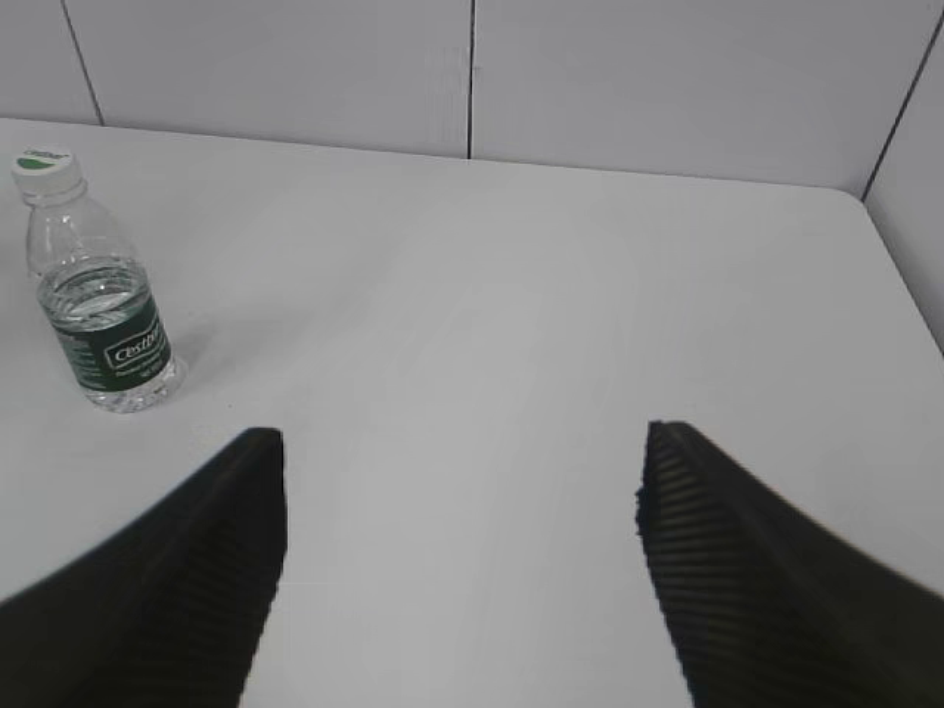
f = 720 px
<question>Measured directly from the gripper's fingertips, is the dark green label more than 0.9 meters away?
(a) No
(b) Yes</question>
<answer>a</answer>
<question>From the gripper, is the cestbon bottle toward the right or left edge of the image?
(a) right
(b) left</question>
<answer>b</answer>
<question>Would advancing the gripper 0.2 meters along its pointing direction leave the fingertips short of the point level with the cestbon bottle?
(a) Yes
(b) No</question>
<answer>a</answer>
